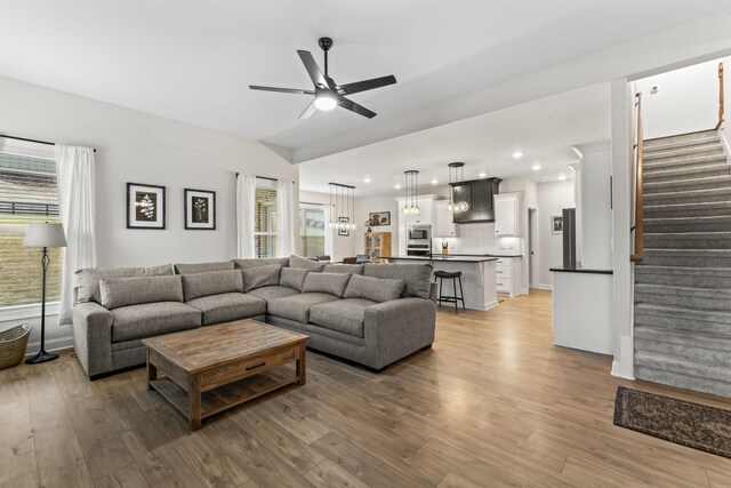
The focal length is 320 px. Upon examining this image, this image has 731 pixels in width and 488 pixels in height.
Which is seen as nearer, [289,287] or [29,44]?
[29,44]

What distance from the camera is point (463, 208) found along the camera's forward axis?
7.20m

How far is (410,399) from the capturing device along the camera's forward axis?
2555 millimetres

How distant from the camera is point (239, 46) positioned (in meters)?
2.97

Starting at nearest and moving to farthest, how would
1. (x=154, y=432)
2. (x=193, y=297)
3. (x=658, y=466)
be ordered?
(x=658, y=466)
(x=154, y=432)
(x=193, y=297)

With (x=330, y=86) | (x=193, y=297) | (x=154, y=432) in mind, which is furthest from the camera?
(x=193, y=297)

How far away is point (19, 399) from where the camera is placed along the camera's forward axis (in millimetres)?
2576

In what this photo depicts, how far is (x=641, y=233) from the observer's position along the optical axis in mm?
3150

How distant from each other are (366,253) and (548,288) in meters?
5.45

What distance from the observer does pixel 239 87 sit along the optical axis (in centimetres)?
377

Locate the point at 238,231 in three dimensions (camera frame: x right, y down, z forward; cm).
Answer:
(-212, -21, 540)

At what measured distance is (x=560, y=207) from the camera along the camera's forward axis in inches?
312

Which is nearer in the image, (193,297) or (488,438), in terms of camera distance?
(488,438)

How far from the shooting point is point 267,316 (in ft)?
14.1

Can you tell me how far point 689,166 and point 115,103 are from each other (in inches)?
318

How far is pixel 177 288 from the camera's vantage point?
155 inches

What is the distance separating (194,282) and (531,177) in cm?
730

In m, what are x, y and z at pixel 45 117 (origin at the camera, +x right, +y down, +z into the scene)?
(-3.67, -1.45, 3.72)

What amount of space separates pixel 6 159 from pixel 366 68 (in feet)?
13.2

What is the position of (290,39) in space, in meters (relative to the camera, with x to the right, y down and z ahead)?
(-0.66, -1.80, 2.86)

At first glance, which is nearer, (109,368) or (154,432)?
(154,432)

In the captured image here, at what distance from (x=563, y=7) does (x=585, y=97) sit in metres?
1.23

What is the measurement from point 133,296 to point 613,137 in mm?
5122
